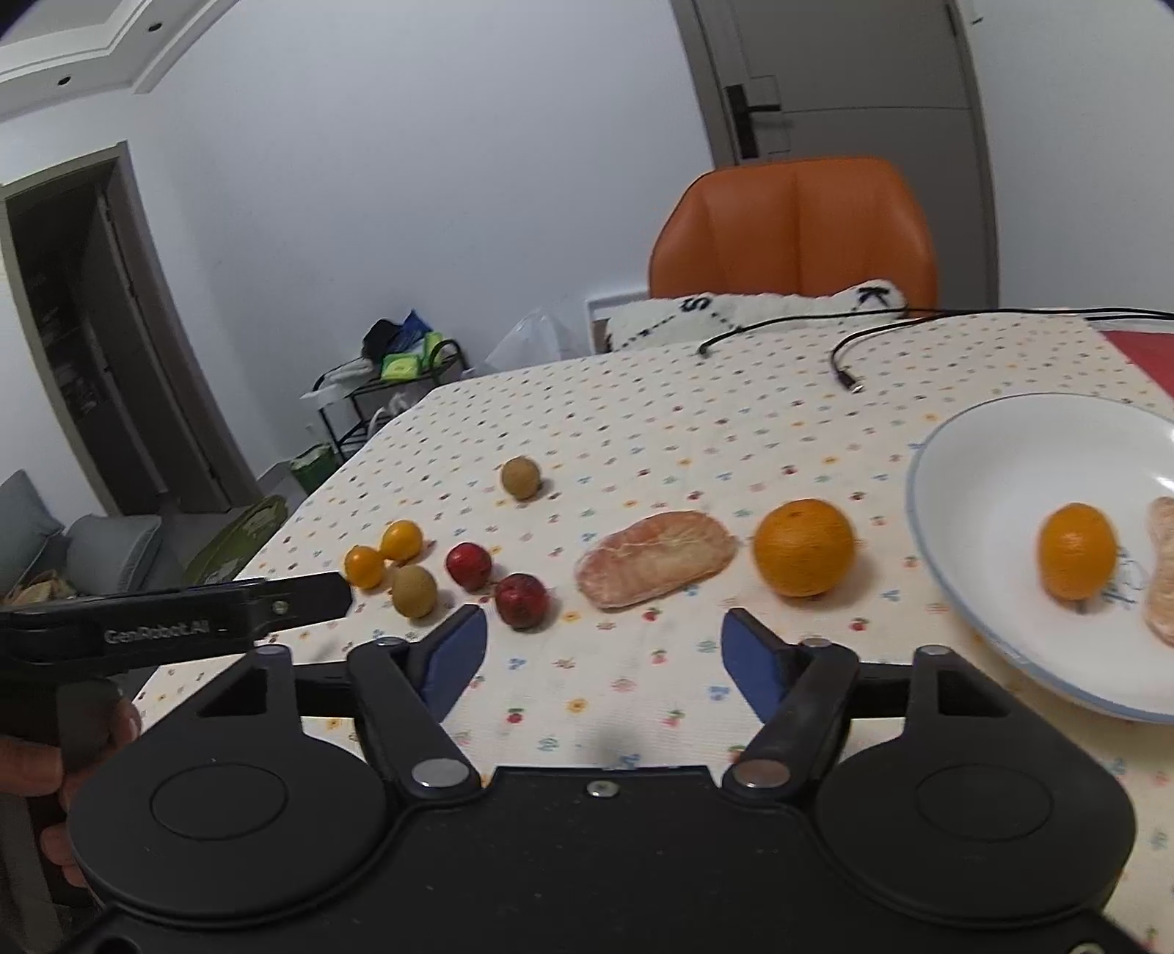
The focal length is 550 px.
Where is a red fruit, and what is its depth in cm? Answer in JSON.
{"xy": [519, 597], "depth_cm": 23.9}
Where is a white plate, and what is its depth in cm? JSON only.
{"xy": [1009, 461], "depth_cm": 22.0}
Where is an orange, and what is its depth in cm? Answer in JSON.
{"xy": [805, 544], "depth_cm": 20.1}
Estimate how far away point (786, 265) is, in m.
0.811
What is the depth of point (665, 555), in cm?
24.6
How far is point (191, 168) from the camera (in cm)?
167.9
